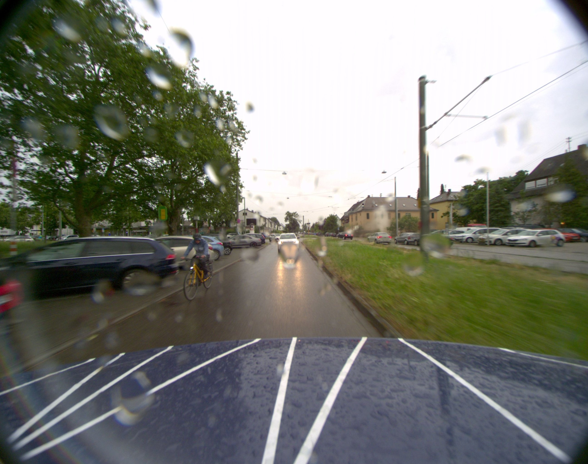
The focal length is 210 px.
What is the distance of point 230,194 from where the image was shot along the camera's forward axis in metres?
27.1

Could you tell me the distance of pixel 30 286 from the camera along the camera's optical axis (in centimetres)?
450

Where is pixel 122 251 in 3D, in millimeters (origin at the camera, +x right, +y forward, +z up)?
(-4645, 5559, -471)

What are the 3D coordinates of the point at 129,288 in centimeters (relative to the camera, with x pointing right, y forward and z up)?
(-441, 551, -144)

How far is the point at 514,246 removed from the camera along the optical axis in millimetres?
18494

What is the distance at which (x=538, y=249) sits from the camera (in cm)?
1555

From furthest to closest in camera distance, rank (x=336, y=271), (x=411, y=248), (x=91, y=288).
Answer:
1. (x=411, y=248)
2. (x=336, y=271)
3. (x=91, y=288)

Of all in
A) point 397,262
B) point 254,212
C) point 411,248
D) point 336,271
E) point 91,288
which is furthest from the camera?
point 254,212

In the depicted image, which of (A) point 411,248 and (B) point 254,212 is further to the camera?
(B) point 254,212

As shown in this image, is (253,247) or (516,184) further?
(516,184)

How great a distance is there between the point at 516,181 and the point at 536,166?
10.4 ft

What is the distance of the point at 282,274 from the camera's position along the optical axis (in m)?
8.37

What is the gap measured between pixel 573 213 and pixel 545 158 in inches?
673

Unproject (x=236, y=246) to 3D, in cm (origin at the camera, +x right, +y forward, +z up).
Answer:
(-588, 2076, -125)

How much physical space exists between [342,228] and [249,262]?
64.4 meters

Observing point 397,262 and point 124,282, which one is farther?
point 397,262

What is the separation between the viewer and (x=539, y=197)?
3193 cm

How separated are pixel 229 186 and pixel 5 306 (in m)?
24.9

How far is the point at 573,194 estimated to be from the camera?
86.6 feet

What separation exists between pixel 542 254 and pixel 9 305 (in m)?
23.0

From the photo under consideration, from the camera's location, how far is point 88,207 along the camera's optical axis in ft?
49.8

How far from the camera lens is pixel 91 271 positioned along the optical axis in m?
5.06

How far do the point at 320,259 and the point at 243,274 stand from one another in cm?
400
